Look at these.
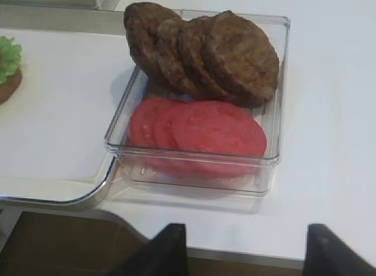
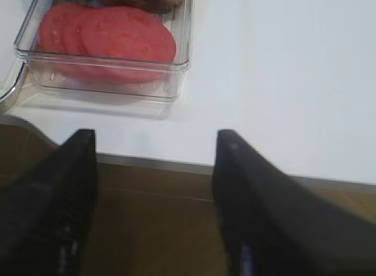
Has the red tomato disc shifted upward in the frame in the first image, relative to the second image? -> no
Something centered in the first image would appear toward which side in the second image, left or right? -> left
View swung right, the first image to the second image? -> yes
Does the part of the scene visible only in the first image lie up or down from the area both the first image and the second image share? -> up
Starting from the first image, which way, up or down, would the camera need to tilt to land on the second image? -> down
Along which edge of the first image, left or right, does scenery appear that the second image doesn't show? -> left
